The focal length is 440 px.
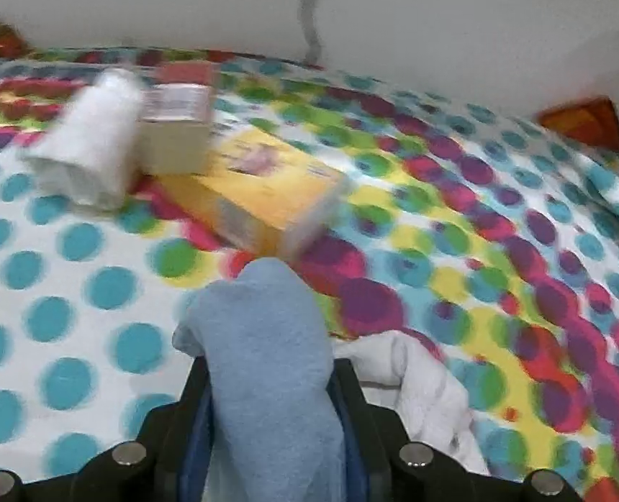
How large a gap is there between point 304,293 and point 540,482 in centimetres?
7.2

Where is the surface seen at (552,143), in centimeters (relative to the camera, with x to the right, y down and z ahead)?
(20.8, -9.0, 32.8)

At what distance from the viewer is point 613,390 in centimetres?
18.2

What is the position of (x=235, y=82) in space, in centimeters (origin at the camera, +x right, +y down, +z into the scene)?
(-5.4, -12.8, 31.6)

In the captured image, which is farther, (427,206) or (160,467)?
(427,206)

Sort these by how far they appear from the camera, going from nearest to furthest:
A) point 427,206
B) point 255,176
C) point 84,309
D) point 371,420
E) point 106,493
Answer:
point 106,493 < point 371,420 < point 84,309 < point 255,176 < point 427,206

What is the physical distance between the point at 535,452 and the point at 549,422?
17 millimetres

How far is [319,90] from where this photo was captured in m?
0.322

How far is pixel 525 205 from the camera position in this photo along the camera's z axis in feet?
0.867

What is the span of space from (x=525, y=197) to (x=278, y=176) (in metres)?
0.172

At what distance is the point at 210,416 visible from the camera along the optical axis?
95mm

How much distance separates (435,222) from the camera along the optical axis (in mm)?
243

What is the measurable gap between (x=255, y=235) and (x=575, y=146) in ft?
1.014

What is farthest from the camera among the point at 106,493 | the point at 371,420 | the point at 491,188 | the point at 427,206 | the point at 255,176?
the point at 491,188

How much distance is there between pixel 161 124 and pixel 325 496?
15.5cm

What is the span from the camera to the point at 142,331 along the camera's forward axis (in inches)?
6.91

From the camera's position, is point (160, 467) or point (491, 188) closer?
point (160, 467)

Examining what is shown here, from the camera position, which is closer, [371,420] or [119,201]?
[371,420]

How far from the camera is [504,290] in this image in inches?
8.51

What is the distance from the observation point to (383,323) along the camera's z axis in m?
0.195

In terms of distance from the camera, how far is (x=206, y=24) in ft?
1.078

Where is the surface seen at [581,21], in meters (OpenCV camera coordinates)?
(0.225, -0.183, 0.273)

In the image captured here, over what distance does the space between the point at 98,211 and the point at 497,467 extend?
22.8 centimetres
